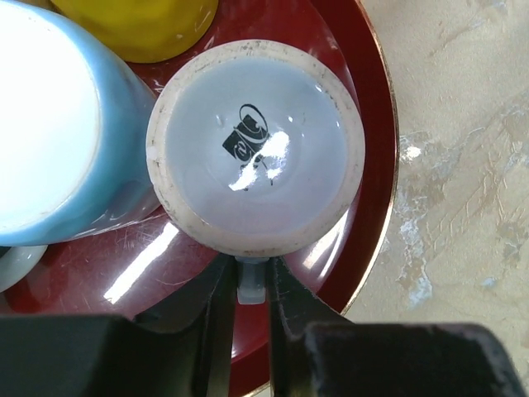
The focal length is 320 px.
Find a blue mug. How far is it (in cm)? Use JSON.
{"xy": [57, 123], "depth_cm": 9.7}
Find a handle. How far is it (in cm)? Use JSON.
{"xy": [251, 285], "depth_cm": 12.4}
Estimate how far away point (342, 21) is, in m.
0.183
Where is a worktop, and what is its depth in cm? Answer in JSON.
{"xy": [463, 182], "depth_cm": 20.7}
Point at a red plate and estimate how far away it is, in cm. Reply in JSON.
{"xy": [355, 50], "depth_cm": 18.5}
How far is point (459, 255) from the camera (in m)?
0.207
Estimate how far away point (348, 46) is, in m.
0.188
